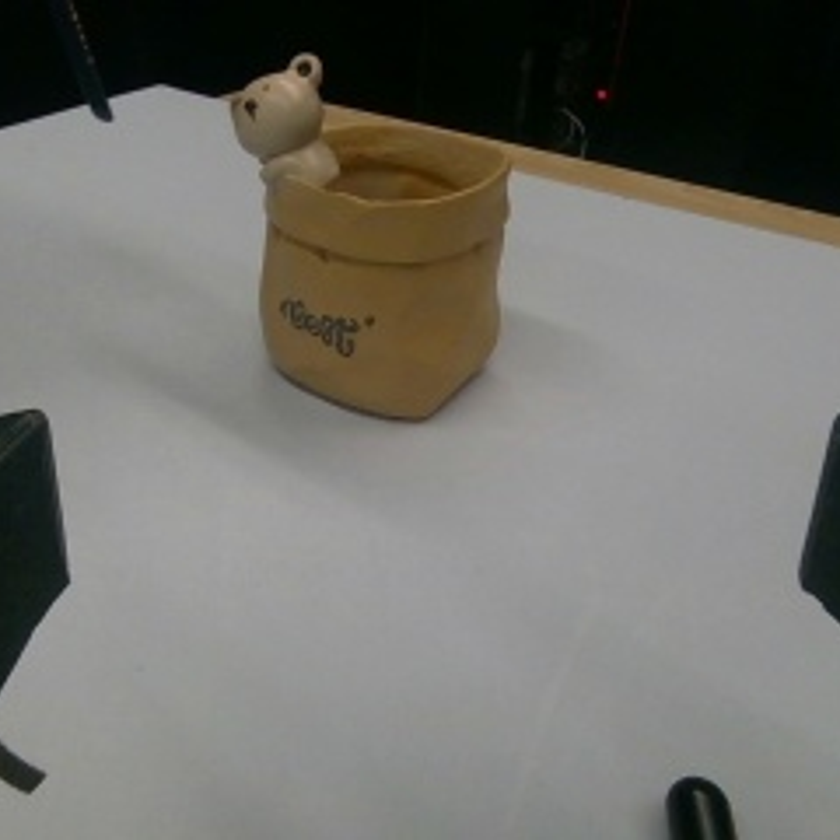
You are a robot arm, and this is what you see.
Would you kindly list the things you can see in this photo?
I can see a tan container with a small animal figure on it, a pale tabletop, dark gripper parts, a rounded black object at the bottom edge and a small red light.
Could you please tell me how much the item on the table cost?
Sorry, I can't tell from the photo.
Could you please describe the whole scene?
A tan, sack-shaped container with a small cream animal figure peeking over its rim stands on a pale tabletop. Dark gripper parts show at the left and right edges, and the background beyond the table is mostly black with a small red light.
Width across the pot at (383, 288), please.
7.5 centimetres
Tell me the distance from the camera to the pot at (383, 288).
22.7 centimetres
